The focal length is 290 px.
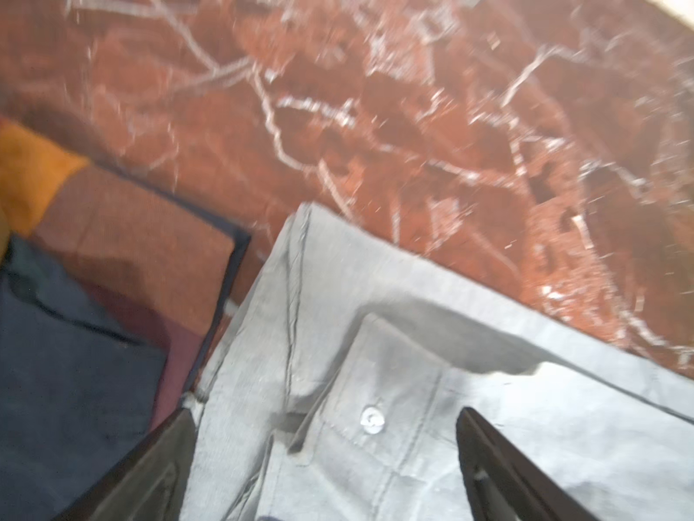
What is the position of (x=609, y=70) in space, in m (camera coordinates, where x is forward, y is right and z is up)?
(0.302, 0.252, 0.171)

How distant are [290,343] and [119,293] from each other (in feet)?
0.286

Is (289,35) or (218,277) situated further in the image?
(289,35)

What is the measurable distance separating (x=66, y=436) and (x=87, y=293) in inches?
2.13

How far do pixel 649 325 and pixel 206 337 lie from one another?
1.111 ft

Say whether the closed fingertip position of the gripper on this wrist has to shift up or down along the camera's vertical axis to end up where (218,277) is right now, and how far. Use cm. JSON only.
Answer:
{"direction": "up", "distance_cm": 4.2}

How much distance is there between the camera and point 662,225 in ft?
0.936

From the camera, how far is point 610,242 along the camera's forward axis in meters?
0.263

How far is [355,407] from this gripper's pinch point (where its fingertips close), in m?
0.058

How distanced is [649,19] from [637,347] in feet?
1.081

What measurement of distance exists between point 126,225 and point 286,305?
0.088 m

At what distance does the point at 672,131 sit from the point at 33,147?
19.98 inches

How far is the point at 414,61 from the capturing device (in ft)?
0.775

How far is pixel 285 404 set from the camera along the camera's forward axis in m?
0.160

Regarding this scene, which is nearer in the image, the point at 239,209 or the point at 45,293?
the point at 45,293

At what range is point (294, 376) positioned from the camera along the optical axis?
0.535 ft

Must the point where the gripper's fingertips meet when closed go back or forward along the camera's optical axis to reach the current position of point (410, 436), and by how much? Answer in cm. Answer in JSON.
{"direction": "forward", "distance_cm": 4.8}

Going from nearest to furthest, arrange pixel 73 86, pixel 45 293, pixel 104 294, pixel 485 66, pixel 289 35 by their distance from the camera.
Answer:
pixel 45 293
pixel 104 294
pixel 73 86
pixel 289 35
pixel 485 66

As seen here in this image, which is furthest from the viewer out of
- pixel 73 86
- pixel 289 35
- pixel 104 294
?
pixel 289 35

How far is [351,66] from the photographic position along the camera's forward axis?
0.218m

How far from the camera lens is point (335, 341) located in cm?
17.3

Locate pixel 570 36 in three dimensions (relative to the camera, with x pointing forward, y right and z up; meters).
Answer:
(0.295, 0.211, 0.199)

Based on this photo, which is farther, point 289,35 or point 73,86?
point 289,35

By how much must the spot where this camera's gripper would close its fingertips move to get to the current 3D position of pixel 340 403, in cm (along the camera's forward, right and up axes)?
(5.7, 0.4, -1.8)

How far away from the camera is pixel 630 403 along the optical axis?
21.8 centimetres

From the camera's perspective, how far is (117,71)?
169mm

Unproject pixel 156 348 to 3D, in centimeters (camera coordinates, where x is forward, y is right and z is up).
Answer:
(13.3, -9.1, -4.0)
